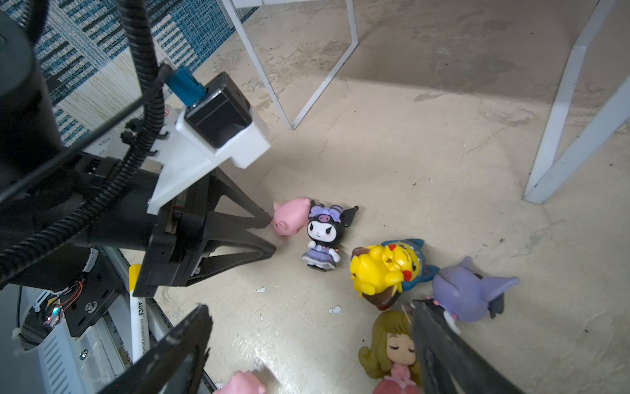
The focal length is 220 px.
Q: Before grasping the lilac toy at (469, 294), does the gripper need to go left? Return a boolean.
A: False
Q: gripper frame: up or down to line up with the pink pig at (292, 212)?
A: Down
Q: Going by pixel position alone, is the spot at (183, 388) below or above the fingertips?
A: Below
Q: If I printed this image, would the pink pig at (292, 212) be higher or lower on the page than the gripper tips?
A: Higher
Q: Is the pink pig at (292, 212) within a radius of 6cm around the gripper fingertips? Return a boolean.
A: False
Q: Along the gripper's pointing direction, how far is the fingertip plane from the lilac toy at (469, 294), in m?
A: 0.038m
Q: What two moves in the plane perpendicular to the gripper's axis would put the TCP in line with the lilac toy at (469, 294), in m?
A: 0.104m right; 0.032m down
